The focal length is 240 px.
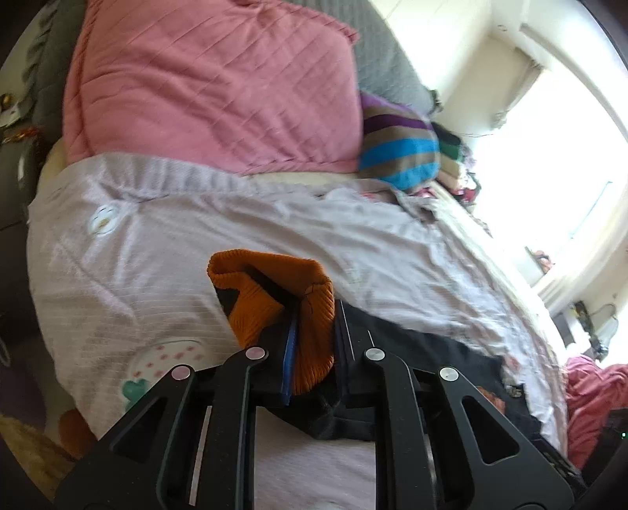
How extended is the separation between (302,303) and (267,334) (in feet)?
0.073

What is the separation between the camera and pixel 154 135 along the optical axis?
19.7cm

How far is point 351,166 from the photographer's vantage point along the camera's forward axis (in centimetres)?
62.0

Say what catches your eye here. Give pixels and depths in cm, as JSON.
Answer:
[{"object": "bed", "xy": [274, 219], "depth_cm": 28.6}]

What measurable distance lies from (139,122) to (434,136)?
101.5 centimetres

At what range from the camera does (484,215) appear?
2284 mm

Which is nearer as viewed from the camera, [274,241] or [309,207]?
[274,241]

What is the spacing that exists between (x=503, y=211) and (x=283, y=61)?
289.2 cm

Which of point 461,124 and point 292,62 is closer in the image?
point 292,62

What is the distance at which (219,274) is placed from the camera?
11.1 centimetres

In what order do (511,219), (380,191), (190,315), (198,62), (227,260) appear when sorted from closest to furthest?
(227,260) < (190,315) < (198,62) < (380,191) < (511,219)

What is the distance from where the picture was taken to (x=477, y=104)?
1.916 m

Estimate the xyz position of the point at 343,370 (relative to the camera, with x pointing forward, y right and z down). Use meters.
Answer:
(0.068, 0.009, 0.037)

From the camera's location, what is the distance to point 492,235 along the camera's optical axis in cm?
225.3

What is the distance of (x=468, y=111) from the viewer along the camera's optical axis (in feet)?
6.630

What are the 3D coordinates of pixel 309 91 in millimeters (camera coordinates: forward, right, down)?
(419, -8, -326)

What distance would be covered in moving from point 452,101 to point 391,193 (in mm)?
2620

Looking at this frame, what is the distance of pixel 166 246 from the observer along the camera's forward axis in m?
0.182
